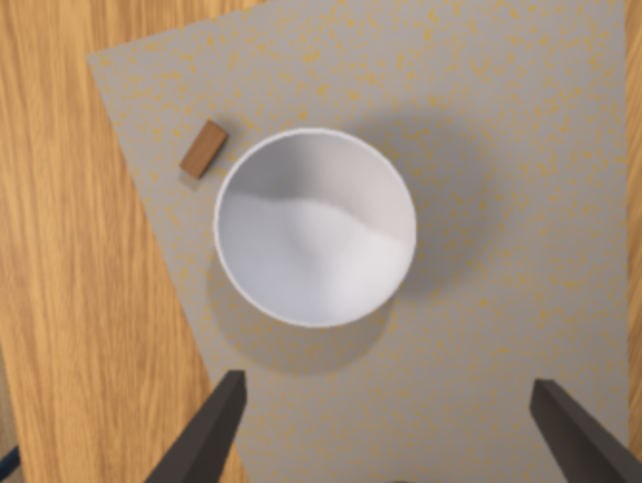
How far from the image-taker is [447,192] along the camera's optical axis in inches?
13.02

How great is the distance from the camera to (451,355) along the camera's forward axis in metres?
0.366

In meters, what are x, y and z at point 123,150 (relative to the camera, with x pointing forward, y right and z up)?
(0.347, -0.164, 0.074)

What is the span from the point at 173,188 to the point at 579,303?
373 millimetres

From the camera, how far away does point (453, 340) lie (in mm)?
362

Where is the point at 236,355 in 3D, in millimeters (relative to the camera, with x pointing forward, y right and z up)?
(386, -82, -114)

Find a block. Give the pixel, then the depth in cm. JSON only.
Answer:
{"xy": [204, 150], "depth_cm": 33.1}

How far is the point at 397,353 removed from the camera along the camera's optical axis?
0.371m

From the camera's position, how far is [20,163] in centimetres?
35.9

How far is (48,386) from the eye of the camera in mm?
416

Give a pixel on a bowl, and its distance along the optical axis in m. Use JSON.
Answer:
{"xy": [315, 227], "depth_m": 0.344}

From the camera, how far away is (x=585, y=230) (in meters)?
0.328

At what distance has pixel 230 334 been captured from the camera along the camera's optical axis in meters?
0.381
